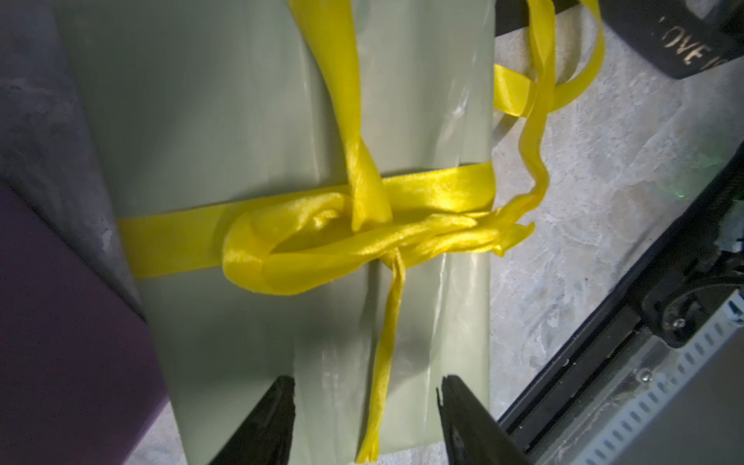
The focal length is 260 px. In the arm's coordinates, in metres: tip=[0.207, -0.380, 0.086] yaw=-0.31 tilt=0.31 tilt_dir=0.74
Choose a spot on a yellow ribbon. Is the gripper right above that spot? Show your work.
Yellow ribbon: at (288, 243)
Spot straight below the gripper: (363, 369)
Offset right in the image ≈ -0.025 m
Offset up in the image ≈ 0.050 m
Image right, in the arm's axes = (cos(yaw), sin(yaw)) = (cos(-0.31), sin(-0.31)) = (0.952, -0.305)
Image up, in the arm's axes = (-sin(yaw), cos(yaw)) = (0.305, 0.952)
Move = offset right * image right + offset up * image up = -0.025 * (0.952, -0.305) + 0.050 * (0.305, 0.952) = (-0.009, 0.055) m
Target = tip + move = (0.207, -0.380) + (-0.009, 0.055) = (0.198, -0.325) m
Distance to move = sqrt((-0.009)^2 + 0.055^2) = 0.056 m
Lined up (within 0.02 m)? 0.056 >= 0.02, so no
